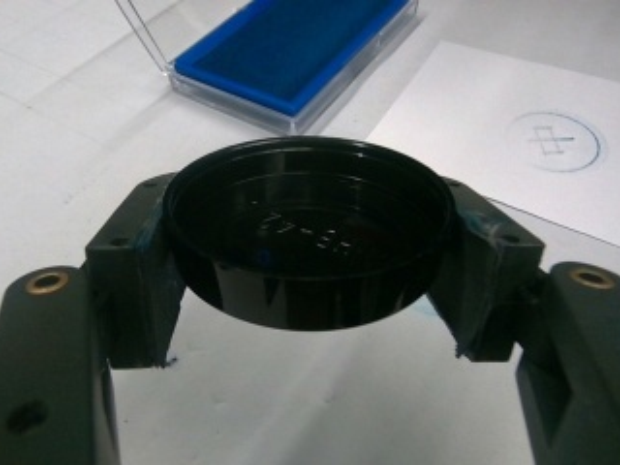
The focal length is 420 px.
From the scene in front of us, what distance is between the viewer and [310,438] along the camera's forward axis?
0.131 m

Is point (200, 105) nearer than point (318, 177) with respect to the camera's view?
No

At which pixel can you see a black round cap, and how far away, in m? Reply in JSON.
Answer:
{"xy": [307, 233], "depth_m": 0.100}

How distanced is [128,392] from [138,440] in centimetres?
1.6

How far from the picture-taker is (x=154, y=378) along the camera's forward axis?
0.465 feet

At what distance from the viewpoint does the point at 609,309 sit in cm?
6.6

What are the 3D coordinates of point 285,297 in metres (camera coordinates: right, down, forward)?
(-0.004, 0.011, 0.069)

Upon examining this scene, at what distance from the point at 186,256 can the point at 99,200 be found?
0.135 metres

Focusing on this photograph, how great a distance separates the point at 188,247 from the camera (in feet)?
0.256

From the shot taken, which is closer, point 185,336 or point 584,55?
point 185,336

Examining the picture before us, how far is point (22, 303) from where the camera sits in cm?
6.1

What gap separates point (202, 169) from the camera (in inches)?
3.94

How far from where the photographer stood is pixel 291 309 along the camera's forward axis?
7.0 cm

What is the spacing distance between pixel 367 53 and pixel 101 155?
0.157m

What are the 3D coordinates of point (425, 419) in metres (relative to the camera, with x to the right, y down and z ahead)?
(0.036, 0.059, 0.134)

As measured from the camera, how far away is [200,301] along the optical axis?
15.9 centimetres

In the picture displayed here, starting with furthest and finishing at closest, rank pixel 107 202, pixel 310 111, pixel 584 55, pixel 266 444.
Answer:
pixel 584 55 > pixel 310 111 > pixel 107 202 > pixel 266 444

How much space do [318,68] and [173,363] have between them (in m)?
0.164
